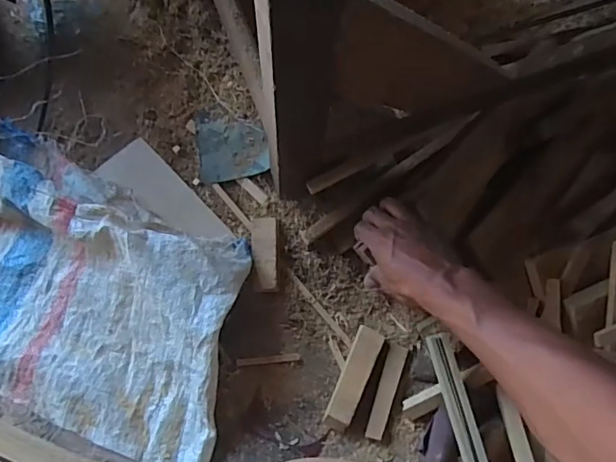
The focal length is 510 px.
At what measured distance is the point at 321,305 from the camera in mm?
635

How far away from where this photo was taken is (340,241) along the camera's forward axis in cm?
63.9

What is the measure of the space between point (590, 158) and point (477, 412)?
1.145ft

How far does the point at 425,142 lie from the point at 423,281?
249mm

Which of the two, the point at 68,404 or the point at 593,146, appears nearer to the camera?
the point at 68,404

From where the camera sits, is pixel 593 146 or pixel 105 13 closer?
pixel 593 146

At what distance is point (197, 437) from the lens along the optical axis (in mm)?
575

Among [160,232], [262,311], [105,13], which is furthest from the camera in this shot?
[105,13]

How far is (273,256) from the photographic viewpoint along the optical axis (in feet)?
2.061

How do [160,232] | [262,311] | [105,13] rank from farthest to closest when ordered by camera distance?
1. [105,13]
2. [262,311]
3. [160,232]

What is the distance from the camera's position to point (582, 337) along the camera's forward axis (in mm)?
561

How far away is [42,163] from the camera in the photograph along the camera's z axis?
65.1cm

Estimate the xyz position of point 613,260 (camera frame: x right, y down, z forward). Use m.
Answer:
(0.334, 0.032, 0.560)

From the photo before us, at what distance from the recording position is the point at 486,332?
1.366 ft

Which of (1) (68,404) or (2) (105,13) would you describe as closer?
(1) (68,404)

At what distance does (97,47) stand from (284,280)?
0.434 m

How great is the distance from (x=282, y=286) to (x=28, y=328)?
0.301 meters

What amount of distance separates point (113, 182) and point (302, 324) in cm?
30.8

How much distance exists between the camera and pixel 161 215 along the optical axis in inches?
25.87

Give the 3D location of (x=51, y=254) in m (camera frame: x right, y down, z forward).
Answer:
(-0.313, 0.029, 0.624)

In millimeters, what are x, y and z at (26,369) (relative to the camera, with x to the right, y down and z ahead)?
(-321, 158, 584)

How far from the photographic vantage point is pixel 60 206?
58.3 centimetres

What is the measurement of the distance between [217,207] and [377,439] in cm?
34.5
